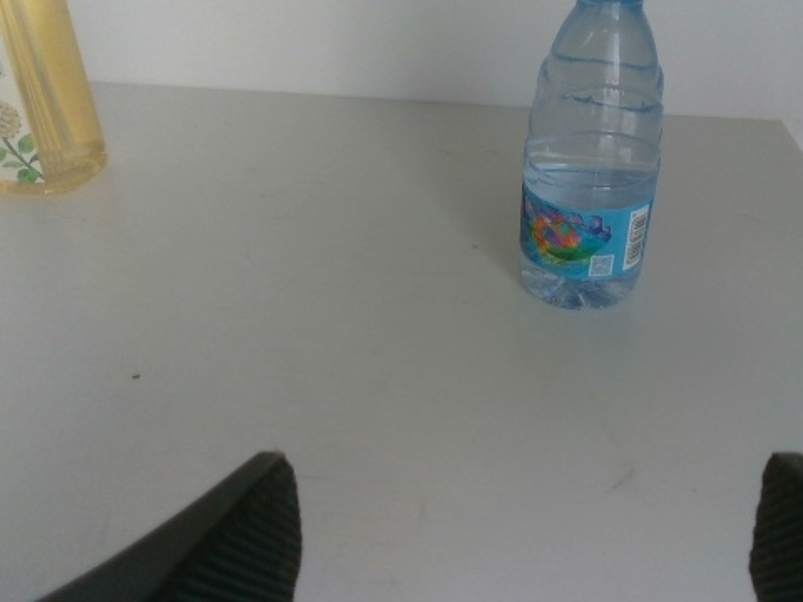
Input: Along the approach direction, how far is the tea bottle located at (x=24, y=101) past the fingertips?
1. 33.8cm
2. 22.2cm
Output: 1
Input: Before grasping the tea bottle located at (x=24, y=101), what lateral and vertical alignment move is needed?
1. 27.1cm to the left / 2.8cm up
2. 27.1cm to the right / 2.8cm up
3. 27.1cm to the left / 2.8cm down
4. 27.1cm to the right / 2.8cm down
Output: 1
